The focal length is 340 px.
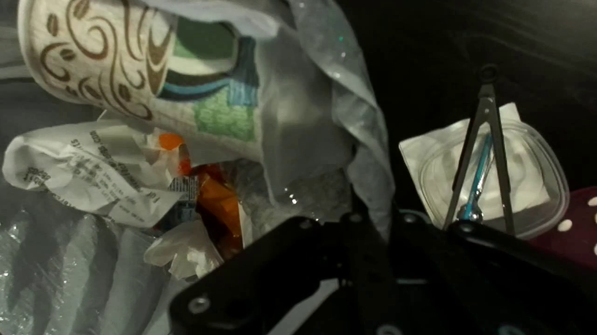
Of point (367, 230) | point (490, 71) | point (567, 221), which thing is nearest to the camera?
point (367, 230)

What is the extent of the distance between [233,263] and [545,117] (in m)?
0.517

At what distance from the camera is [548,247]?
0.512 meters

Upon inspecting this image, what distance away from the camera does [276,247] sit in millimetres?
108

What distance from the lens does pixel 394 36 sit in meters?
0.496

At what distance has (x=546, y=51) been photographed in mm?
441

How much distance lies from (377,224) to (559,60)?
0.465 metres

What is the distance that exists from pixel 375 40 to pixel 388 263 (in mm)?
472

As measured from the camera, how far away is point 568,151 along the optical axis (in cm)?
46.8

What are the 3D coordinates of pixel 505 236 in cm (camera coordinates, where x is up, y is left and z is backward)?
(-2.4, -7.1, -11.7)

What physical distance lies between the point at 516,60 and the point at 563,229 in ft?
0.837

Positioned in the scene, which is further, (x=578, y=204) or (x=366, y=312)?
(x=578, y=204)

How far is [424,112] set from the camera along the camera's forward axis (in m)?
0.515

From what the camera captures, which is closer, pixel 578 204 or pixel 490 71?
pixel 490 71

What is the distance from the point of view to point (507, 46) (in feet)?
1.491

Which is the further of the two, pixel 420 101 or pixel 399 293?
pixel 420 101

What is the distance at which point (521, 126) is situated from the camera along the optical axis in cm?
46.3

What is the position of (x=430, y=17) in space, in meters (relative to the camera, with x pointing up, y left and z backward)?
(0.208, -0.182, -0.473)

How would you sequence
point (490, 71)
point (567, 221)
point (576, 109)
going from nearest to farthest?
point (490, 71) < point (576, 109) < point (567, 221)

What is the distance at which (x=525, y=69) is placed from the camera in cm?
45.5

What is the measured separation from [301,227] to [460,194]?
15.16 inches

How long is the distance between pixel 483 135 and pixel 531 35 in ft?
0.454

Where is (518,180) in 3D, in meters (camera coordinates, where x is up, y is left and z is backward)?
(-0.019, -0.316, -0.491)
